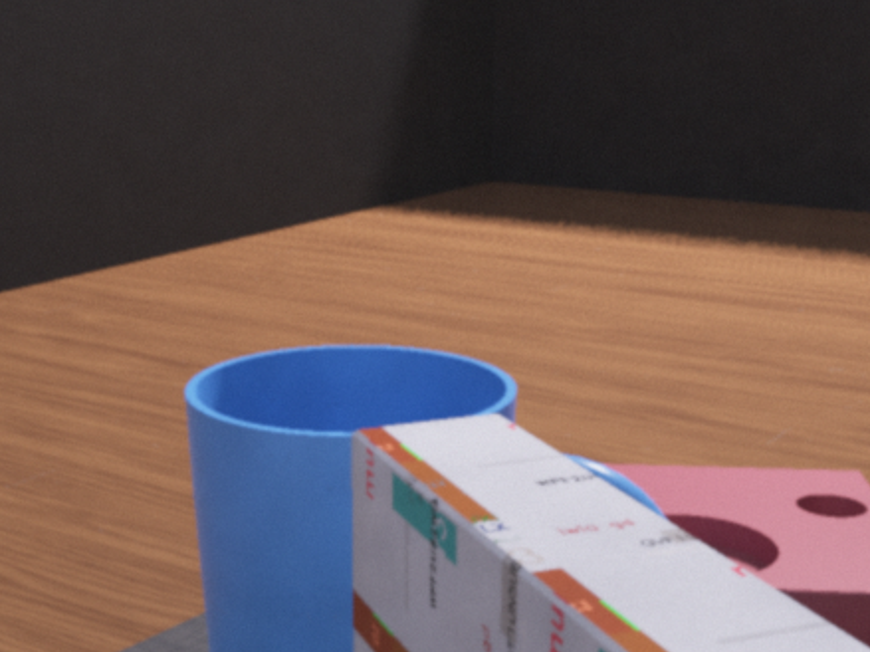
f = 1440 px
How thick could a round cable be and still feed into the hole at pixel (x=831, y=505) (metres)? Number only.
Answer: 0.019
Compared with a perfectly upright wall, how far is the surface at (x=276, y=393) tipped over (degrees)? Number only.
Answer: 2
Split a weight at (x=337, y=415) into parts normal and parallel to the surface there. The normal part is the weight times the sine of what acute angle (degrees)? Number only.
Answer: 2
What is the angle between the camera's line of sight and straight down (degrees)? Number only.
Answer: 77
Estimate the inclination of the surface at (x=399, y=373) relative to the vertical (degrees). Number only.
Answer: 2
